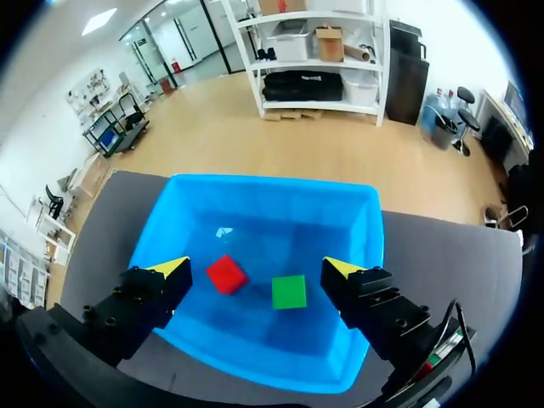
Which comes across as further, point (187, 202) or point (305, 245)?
point (187, 202)

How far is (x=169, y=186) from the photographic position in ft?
0.674

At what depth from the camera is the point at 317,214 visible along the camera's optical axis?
18.0cm

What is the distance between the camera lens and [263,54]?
45.07 inches

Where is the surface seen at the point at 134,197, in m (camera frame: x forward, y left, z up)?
(0.322, 0.279, 0.001)

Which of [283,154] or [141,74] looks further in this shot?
[141,74]

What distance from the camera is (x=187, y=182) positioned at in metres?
0.203

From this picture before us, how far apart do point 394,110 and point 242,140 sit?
57.02 inches

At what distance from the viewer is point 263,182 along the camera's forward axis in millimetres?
166

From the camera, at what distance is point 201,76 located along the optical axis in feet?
9.308

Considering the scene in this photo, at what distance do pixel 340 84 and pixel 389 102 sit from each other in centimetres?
52.6

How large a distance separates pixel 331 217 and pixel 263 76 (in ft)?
5.764

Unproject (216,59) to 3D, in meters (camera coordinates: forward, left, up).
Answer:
(2.579, 0.873, 2.617)

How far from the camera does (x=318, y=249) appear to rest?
0.615 feet

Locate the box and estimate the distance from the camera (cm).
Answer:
(272, 182), 16.3 cm

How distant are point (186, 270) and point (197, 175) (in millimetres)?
127

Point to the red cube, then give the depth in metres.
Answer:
(226,274), 0.172 metres

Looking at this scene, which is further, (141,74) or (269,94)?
(141,74)

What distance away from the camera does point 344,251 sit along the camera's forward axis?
177mm
